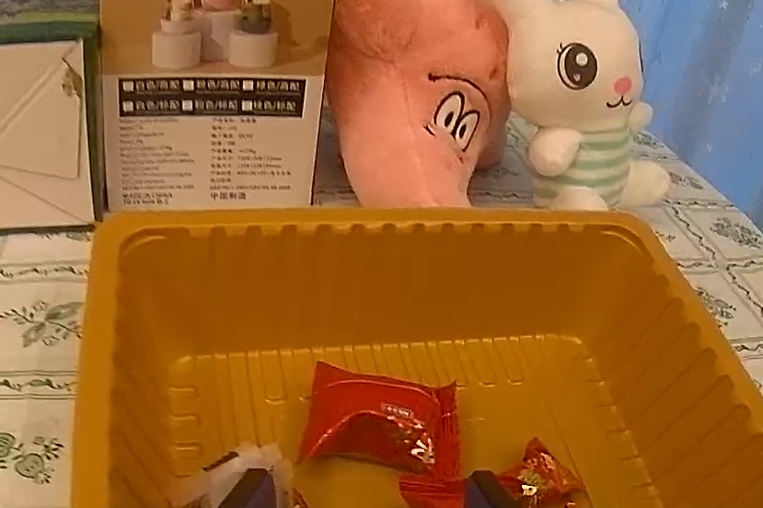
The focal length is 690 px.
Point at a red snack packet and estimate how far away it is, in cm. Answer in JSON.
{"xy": [398, 423], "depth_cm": 27.2}
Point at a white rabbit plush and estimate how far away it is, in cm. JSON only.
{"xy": [572, 49], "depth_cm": 39.0}
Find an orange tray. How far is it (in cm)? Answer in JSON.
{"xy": [567, 328], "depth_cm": 36.6}
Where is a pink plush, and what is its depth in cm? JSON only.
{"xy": [419, 40], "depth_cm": 40.5}
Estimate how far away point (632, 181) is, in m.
0.467
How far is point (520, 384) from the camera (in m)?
0.340
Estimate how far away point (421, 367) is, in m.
0.338
